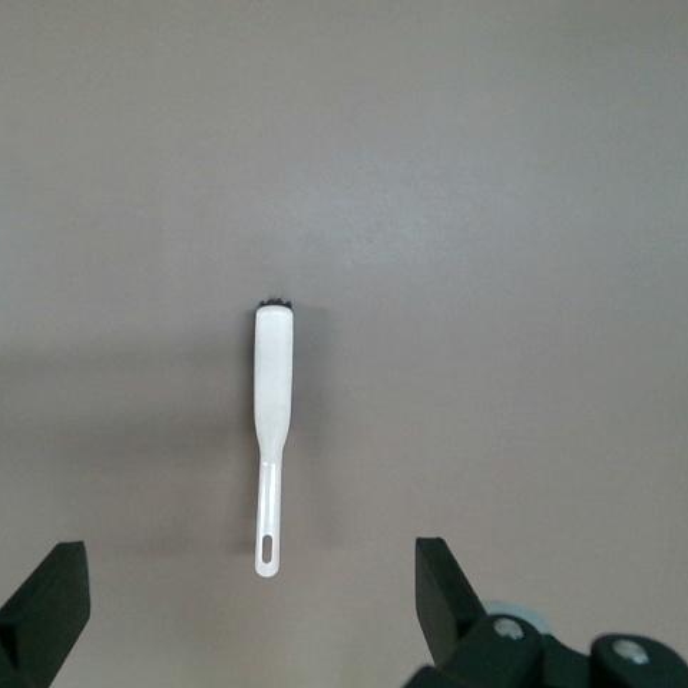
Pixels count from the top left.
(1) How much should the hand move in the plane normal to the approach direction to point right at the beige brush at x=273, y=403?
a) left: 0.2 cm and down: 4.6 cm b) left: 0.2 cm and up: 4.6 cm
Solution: a
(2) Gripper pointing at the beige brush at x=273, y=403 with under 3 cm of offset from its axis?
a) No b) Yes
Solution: a
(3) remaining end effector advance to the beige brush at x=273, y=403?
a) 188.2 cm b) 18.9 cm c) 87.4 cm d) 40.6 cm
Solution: d
